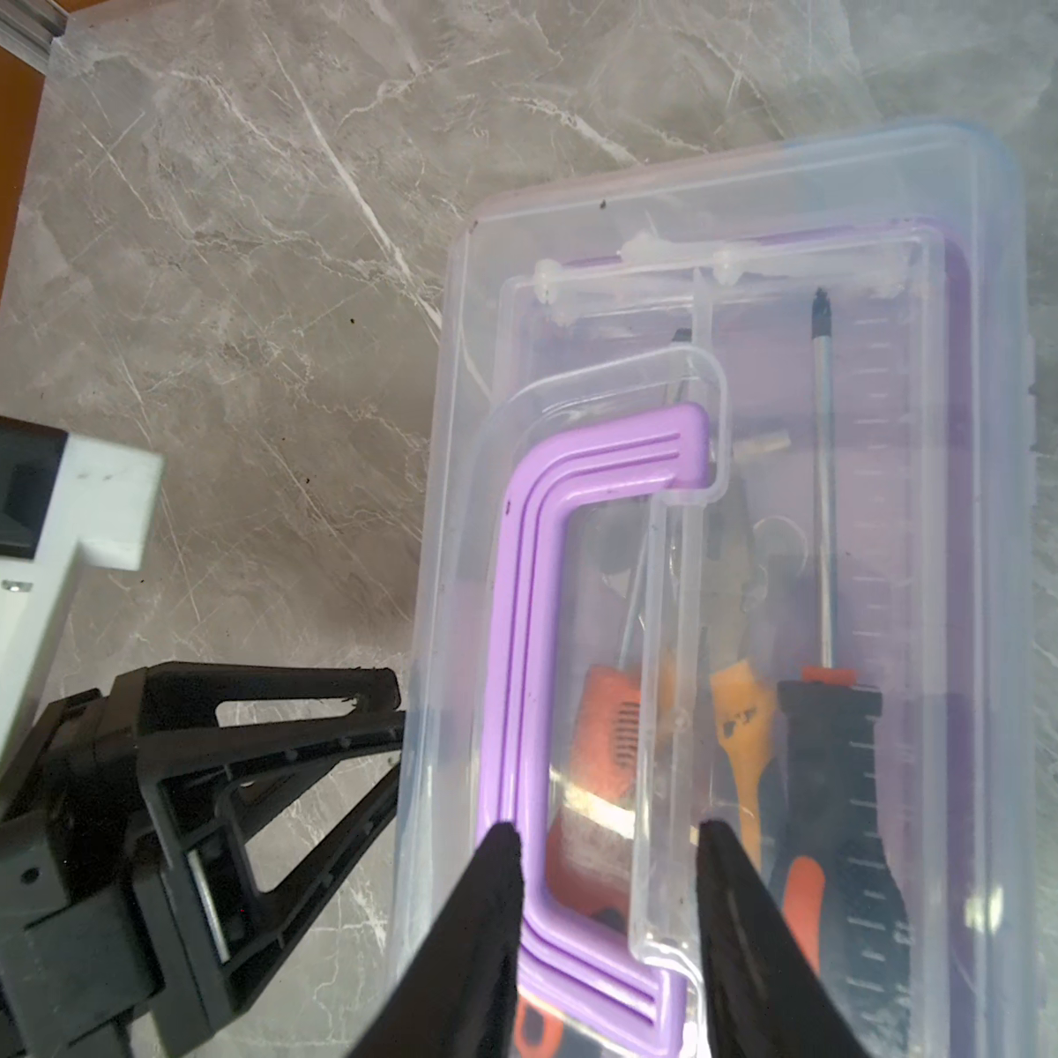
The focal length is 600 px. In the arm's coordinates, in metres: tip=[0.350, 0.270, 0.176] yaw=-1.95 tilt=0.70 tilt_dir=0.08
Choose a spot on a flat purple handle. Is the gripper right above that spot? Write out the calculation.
Flat purple handle: at (540, 597)
Going straight down, the gripper lands at: (741, 701)
Gap right in the picture ≈ -0.029 m
Gap up in the picture ≈ 0.039 m
Picture right, in the arm's axes = (cos(yaw), sin(yaw)) = (cos(-1.95), sin(-1.95)) = (-0.370, -0.929)
Picture up, in the arm's axes = (-sin(yaw), cos(yaw)) = (0.929, -0.370)
Move = gap right × picture right + gap up × picture up = -0.029 × (-0.370, -0.929) + 0.039 × (0.929, -0.370) = (0.047, 0.013) m
Goal = tip + move = (0.350, 0.270) + (0.047, 0.013) = (0.397, 0.283) m
Distance to move = √(0.047² + 0.013²) = 0.049 m
Lined up (within 0.02 m)? 0.049 ≥ 0.02, so no
